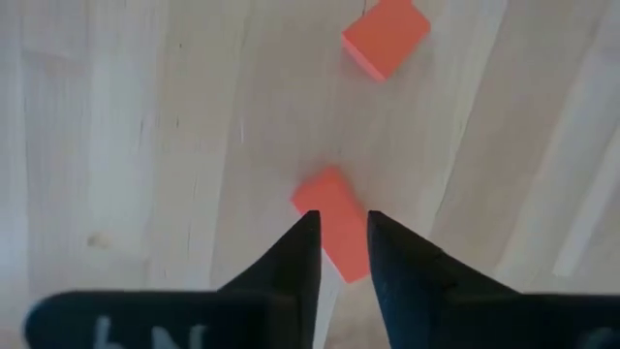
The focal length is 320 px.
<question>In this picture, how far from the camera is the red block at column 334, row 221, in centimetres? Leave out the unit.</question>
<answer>17.7</answer>
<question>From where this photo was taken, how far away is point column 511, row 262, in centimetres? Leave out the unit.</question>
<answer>20.4</answer>
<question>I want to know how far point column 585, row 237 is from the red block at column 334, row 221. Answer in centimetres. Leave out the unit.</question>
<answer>16.1</answer>
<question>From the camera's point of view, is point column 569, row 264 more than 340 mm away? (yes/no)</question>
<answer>no</answer>
